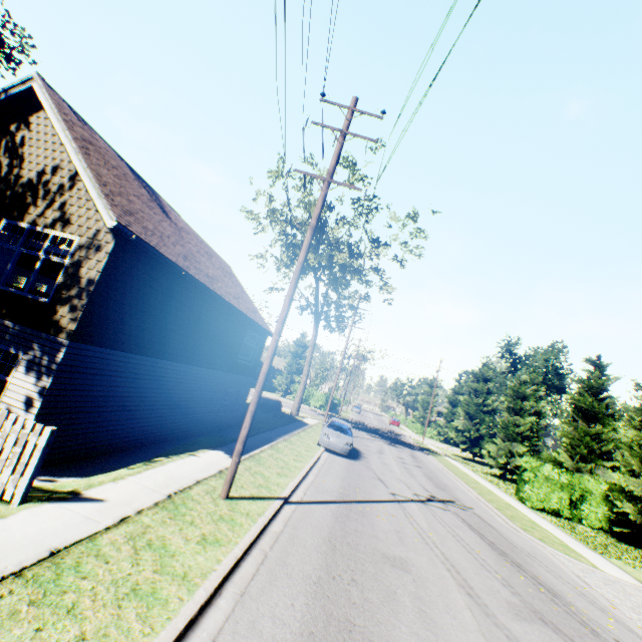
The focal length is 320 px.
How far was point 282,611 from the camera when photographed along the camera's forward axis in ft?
15.6

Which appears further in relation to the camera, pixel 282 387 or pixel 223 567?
pixel 282 387

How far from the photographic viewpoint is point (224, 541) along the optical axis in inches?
233

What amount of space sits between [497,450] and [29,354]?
111 feet

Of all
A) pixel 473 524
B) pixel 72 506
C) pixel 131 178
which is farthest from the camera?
pixel 131 178

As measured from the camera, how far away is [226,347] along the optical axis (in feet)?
57.9

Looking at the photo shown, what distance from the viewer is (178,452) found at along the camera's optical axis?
10.8 meters

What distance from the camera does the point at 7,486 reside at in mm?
5375

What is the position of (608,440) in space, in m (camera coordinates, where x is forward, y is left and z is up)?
(24.75, -22.16, -9.24)

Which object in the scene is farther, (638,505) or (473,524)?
(638,505)

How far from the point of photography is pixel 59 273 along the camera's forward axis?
24578 mm

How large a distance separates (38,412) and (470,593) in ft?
36.8

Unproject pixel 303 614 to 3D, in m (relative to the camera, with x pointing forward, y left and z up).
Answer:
(4.84, 0.26, -4.42)

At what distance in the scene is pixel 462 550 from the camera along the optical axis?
30.6ft

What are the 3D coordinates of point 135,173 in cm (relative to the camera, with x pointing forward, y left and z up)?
(1513, 873, 698)

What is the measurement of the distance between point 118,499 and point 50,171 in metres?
10.2

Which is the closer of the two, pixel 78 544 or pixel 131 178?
pixel 78 544

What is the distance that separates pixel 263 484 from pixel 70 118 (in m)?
13.6

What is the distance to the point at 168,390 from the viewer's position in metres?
13.5

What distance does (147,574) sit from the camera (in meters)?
4.54

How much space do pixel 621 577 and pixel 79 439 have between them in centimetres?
1845

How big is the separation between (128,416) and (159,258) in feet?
19.2

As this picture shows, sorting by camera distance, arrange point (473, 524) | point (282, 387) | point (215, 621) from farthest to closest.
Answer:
point (282, 387)
point (473, 524)
point (215, 621)
